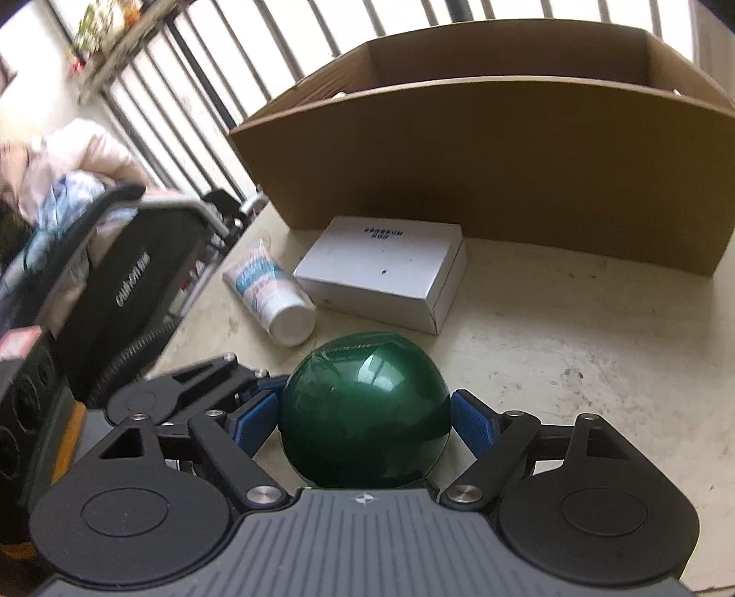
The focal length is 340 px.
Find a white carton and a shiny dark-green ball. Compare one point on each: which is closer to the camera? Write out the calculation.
White carton: pixel (381, 267), depth ≈ 19.8 cm
Shiny dark-green ball: pixel (368, 381), depth ≈ 10.5 cm
Comparison: 10.5 < 19.8
Closer: shiny dark-green ball
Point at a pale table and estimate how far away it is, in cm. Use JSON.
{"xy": [574, 345], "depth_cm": 16.2}
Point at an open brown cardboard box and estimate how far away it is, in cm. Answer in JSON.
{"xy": [506, 161], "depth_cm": 16.9}
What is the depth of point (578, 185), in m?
0.156
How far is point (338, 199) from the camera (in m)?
0.259
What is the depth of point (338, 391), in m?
0.105
